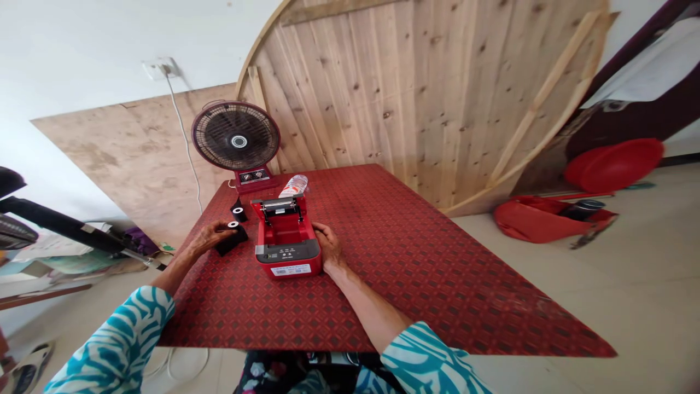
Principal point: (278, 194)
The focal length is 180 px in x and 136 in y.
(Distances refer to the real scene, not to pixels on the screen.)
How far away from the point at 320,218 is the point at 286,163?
1.698 ft

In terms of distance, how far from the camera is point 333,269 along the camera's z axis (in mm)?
329

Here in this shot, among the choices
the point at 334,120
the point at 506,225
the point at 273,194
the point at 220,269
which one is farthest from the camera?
the point at 506,225

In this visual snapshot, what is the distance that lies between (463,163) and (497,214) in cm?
69.8

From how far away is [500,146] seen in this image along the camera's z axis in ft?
3.206

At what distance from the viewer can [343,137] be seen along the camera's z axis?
0.855m

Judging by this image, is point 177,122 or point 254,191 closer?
point 254,191

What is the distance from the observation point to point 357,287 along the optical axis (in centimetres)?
29.3

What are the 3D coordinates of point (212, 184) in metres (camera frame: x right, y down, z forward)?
(-0.391, -0.081, 1.043)

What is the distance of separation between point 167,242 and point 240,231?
1179mm

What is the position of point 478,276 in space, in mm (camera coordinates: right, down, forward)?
(373, 200, 327)

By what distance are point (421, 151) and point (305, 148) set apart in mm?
622

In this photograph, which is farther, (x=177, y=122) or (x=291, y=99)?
(x=177, y=122)

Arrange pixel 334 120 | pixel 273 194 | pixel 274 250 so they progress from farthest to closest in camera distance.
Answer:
pixel 334 120
pixel 273 194
pixel 274 250

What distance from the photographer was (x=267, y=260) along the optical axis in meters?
0.317

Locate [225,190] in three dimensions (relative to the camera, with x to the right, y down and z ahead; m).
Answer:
(-0.234, -0.030, 0.777)

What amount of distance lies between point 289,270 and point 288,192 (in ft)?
1.026

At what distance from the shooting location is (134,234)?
4.319 ft

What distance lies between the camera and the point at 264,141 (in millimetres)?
629

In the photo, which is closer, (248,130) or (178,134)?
(248,130)

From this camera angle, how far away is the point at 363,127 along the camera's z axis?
83.5 cm

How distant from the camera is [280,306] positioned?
324 millimetres

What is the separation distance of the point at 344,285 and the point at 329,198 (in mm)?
355
